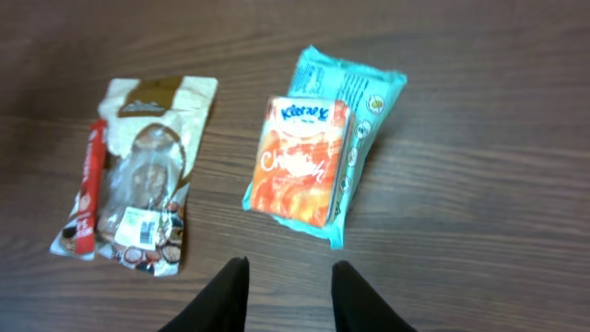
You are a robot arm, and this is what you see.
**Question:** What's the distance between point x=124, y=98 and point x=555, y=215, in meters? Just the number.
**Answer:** 0.463

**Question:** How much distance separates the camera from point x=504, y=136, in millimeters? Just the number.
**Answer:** 274

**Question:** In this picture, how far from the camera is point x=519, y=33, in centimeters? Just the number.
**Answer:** 28.5

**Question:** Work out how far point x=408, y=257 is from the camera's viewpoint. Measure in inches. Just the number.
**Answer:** 10.9

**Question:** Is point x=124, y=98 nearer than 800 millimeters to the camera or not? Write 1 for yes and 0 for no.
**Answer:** 1

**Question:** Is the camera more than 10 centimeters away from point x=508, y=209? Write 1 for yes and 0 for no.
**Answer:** 1

